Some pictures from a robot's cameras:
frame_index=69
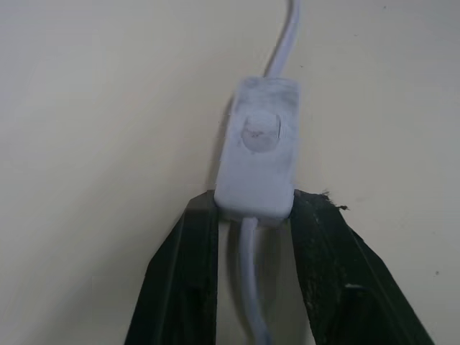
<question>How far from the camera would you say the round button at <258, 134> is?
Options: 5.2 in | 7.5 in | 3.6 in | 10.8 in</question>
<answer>3.6 in</answer>
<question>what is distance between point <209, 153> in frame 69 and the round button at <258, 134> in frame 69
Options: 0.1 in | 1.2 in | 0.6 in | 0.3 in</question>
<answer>1.2 in</answer>
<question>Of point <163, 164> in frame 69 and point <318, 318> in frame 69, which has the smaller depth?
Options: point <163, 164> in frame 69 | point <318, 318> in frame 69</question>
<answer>point <318, 318> in frame 69</answer>
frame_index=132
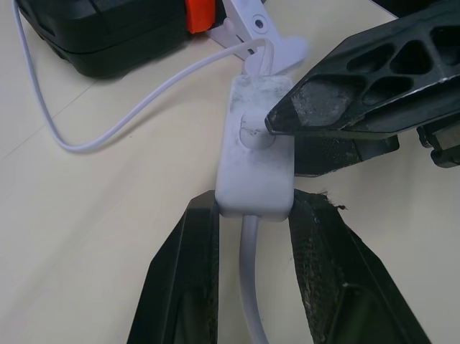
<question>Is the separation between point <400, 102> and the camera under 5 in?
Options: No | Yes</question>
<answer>Yes</answer>
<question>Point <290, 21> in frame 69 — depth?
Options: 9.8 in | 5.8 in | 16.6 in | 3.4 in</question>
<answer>5.8 in</answer>
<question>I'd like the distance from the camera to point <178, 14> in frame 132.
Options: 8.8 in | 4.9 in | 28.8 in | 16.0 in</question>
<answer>8.8 in</answer>
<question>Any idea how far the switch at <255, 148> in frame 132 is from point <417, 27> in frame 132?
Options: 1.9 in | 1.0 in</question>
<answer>1.9 in</answer>
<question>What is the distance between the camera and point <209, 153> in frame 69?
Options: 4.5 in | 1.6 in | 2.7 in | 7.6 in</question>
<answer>4.5 in</answer>
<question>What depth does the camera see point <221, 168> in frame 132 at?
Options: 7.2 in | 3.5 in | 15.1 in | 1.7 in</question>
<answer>3.5 in</answer>
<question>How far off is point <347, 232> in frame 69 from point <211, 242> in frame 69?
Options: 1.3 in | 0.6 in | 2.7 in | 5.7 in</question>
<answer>1.3 in</answer>
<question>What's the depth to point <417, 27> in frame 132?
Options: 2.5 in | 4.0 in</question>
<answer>2.5 in</answer>
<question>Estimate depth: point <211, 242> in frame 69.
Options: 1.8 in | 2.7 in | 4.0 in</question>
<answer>2.7 in</answer>
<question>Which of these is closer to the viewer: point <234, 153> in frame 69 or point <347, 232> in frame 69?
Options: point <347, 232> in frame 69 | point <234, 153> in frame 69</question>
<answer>point <347, 232> in frame 69</answer>
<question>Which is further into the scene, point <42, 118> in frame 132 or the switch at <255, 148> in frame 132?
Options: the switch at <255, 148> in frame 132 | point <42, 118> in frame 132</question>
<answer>point <42, 118> in frame 132</answer>
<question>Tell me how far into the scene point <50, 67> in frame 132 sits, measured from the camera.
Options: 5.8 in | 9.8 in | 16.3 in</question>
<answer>9.8 in</answer>
